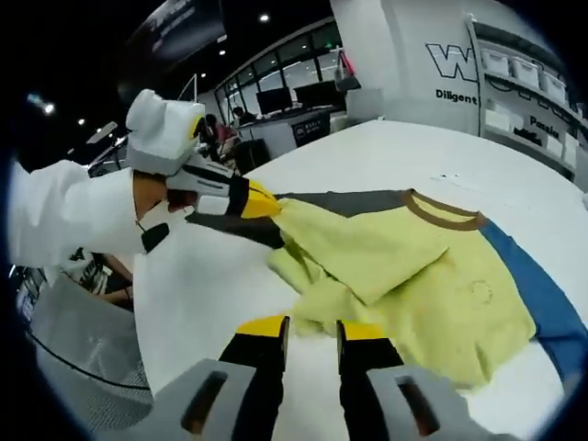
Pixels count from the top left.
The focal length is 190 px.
what's the real distance the point at (268, 305) to the point at (395, 297)
Options: 12.7 cm | 8.5 cm
Answer:
12.7 cm
What depth does the camera see the point at (245, 302) at?
Options: 69.3 cm | 37.0 cm | 129.8 cm | 19.8 cm
Answer:
19.8 cm
Depth difference? the point at (281, 109) vs. the point at (270, 223).
Options: 95.9 cm | 43.6 cm | 211.0 cm
Answer:
211.0 cm
What is the true 3D distance from the point at (198, 315) to the point at (177, 233)?
Options: 44.8 cm | 14.0 cm | 80.1 cm | 25.1 cm
Answer:
25.1 cm
